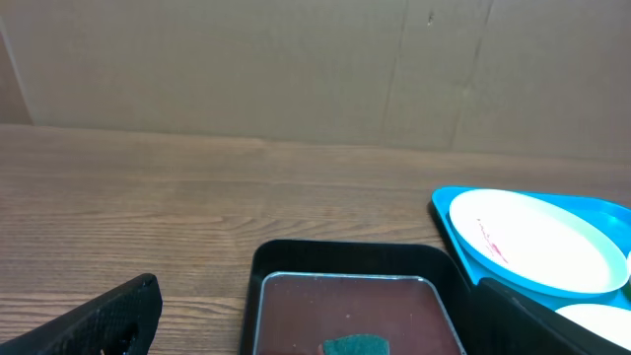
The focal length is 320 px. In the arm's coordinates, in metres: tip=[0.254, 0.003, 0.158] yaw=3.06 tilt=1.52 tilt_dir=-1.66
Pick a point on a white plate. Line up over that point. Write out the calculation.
White plate: pixel (605, 319)
Going straight down, the gripper lands: below the image
Offset right in the image ≈ 0.274 m
Offset up in the image ≈ 0.119 m
Image right, in the arm's axes = (cos(yaw), sin(yaw)) = (cos(3.06), sin(3.06)) = (-0.997, 0.082)
Image up, in the arm's axes = (-sin(yaw), cos(yaw)) = (-0.082, -0.997)
Move = offset right × image right + offset up × image up = 0.274 × (-0.997, 0.082) + 0.119 × (-0.082, -0.997) = (-0.283, -0.096) m
Goal = tip + move = (0.254, 0.003) + (-0.283, -0.096) = (-0.029, -0.093) m
Length of the move = √((-0.283)² + (-0.096)²) = 0.299 m
Lined up before moving (within 0.02 m)? 0.299 ≥ 0.02, so no
